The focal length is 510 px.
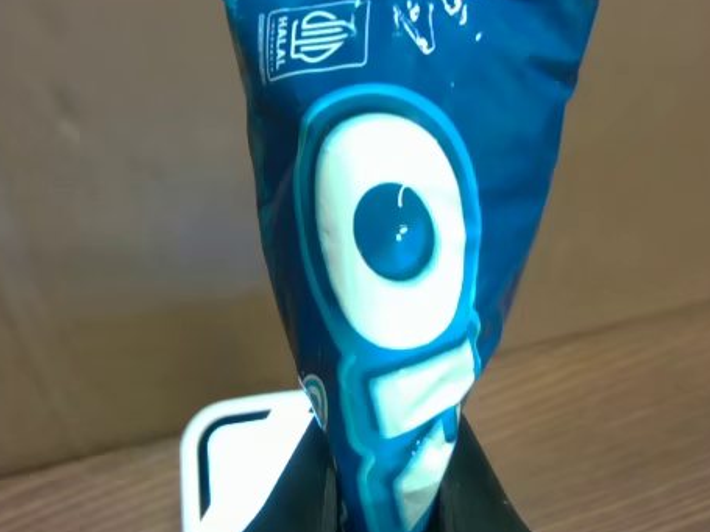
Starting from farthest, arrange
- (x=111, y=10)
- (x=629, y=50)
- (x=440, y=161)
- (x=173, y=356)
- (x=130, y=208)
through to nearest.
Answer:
(x=173, y=356), (x=629, y=50), (x=130, y=208), (x=111, y=10), (x=440, y=161)

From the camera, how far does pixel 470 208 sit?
0.064m

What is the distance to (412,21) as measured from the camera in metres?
0.061

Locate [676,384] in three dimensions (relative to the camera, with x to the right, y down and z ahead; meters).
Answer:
(0.285, 0.105, 0.432)

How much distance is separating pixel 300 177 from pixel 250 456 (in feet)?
0.765

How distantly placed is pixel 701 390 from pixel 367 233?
0.490 meters

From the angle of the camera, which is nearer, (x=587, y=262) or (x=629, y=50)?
(x=629, y=50)

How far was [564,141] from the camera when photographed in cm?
29.7

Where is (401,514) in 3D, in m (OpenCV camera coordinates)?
(0.006, 0.033, 0.067)

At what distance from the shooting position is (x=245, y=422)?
0.273 meters

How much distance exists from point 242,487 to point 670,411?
1.169 feet

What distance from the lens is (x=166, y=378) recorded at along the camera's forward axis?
322 mm

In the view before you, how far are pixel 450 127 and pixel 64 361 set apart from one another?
0.959 feet

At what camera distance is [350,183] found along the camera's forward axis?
0.062 m

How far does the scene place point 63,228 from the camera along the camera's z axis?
0.776 feet

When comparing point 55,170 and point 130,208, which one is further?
point 130,208

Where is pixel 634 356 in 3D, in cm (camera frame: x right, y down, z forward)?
(25.7, 8.3, 45.2)

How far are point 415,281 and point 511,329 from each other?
14.95 inches

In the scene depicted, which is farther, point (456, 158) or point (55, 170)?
point (55, 170)

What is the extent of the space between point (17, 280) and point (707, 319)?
0.579 metres

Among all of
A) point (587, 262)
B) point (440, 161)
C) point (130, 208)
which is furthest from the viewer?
point (587, 262)

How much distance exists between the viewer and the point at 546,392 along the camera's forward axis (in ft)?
1.355

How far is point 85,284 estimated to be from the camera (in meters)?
0.260
